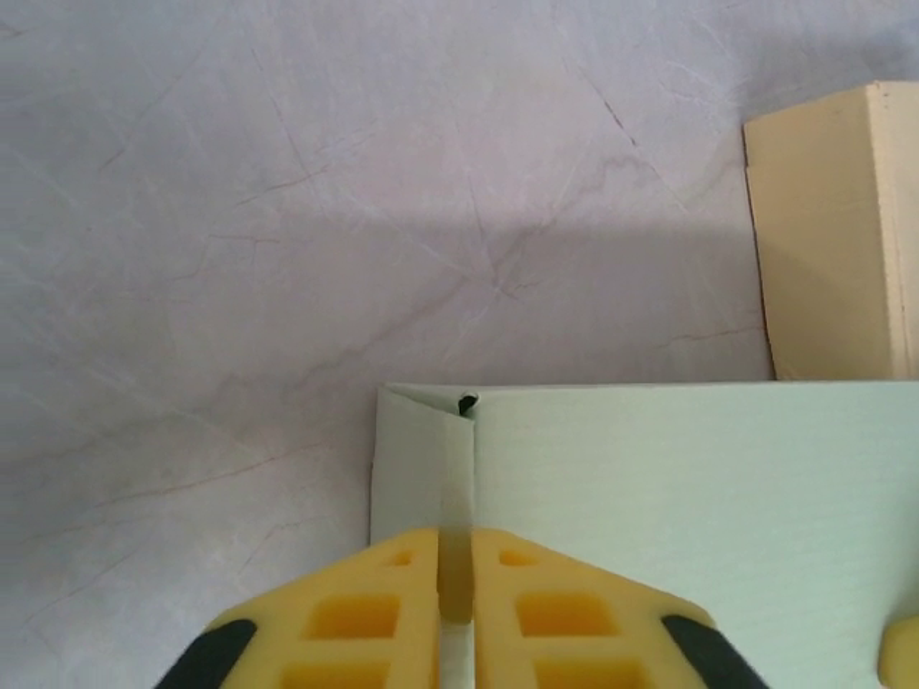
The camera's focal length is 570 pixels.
Q1. To grab the tan box @ (834, 158), do I steer left or right?
(A) left (B) right
A1. (B)

Q2. What's the along-axis gap between the gripper tips and the tan box @ (834, 158)?
(A) 0.35 m (B) 0.12 m (C) 0.21 m (D) 0.60 m
A2. (B)

Q3. Measure how far the tan box @ (834, 158) sits above or below the gripper's centerline in the wrist view.
(A) down: 0.05 m (B) up: 0.05 m
A3. (B)

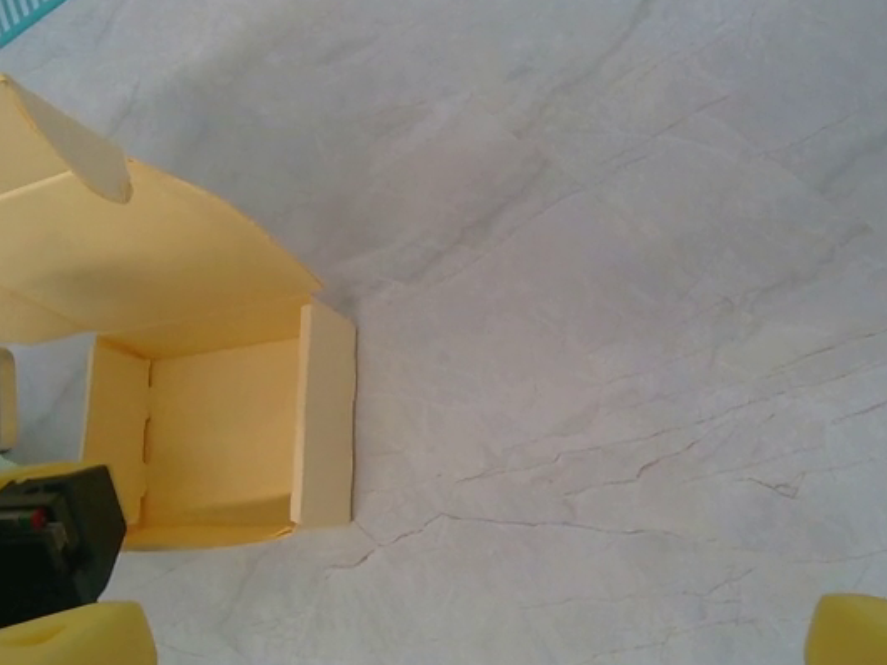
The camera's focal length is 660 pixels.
Q4. To grab the yellow paper box @ (224, 373), do I steer left or right?
(A) left (B) right
A4. (A)

Q5. What's the along-axis gap between the gripper tips and the yellow paper box @ (224, 373)?
(A) 0.10 m (B) 0.17 m (C) 0.27 m (D) 0.07 m
A5. (C)

